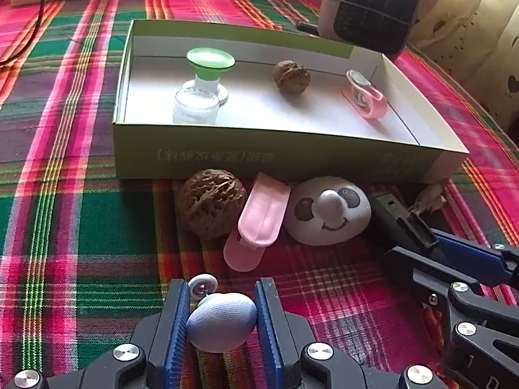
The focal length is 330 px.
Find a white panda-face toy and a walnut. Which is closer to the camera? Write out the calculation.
White panda-face toy: pixel (328, 210), depth ≈ 15.3 cm
Walnut: pixel (292, 76), depth ≈ 23.3 cm
Compare the depths: 15.3 < 23.3
Closer to the camera: white panda-face toy
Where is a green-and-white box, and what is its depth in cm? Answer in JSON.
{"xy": [274, 156], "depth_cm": 16.8}
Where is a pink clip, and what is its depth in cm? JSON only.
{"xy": [366, 95], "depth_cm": 24.3}
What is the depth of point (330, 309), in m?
0.142
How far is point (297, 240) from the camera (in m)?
0.162
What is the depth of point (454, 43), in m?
0.593
